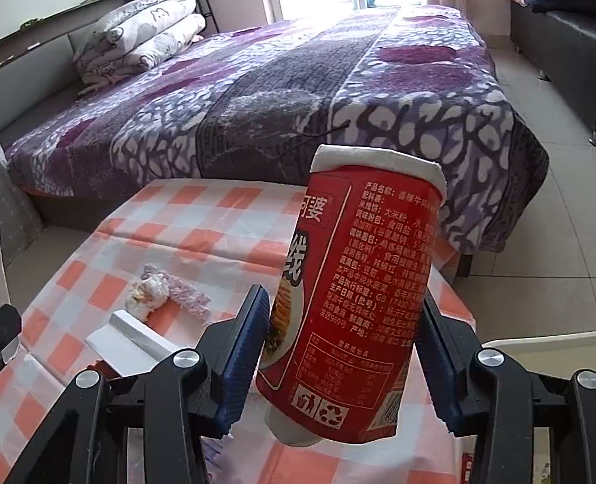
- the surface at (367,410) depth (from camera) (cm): 9.1
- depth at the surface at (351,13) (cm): 141.0
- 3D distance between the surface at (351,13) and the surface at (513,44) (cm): 121.8
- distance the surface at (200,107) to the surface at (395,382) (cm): 67.6
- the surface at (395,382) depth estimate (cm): 9.4
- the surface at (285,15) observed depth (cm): 228.8
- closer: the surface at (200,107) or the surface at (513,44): surface at (200,107)
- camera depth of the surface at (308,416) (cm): 9.3
